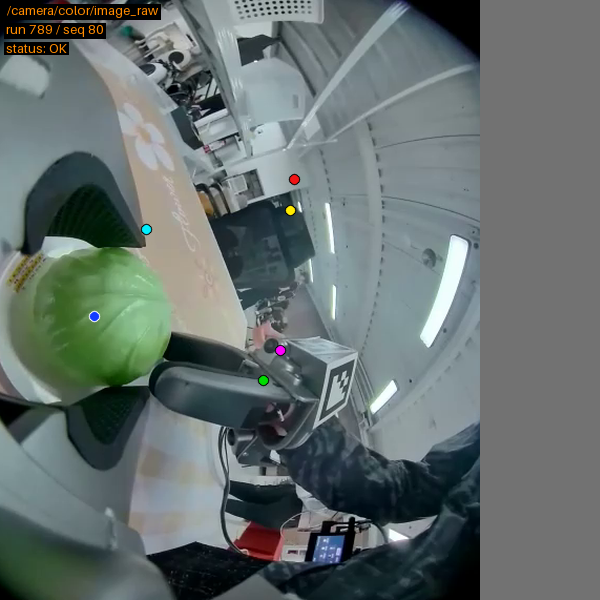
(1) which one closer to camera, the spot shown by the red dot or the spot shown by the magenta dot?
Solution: Comparing the spot shown by the red dot with the spot shown by the magenta dot, the nearer to the camera is the spot shown by the magenta dot.
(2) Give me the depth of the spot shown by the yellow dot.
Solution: By my estimate, the spot shown by the yellow dot is 0.830 meters from the camera.
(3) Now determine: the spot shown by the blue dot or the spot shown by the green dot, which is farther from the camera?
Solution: Out of the spot shown by the blue dot and the spot shown by the green dot, the one further from the camera is the spot shown by the green dot.
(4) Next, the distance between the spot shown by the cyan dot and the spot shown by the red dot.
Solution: The segment joining the spot shown by the cyan dot and the spot shown by the red dot has a length of 5.970 meters.
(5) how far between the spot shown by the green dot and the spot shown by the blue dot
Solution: The estimated distance from the spot shown by the blue dot to the spot shown by the green dot is 0.121 meters.
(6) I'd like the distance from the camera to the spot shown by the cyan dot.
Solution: The range from the camera to the spot shown by the cyan dot is 0.183 meters.
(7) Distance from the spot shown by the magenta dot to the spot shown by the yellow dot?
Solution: The spot shown by the magenta dot lies at a distance from the spot shown by the yellow dot of about 0.907 meters.
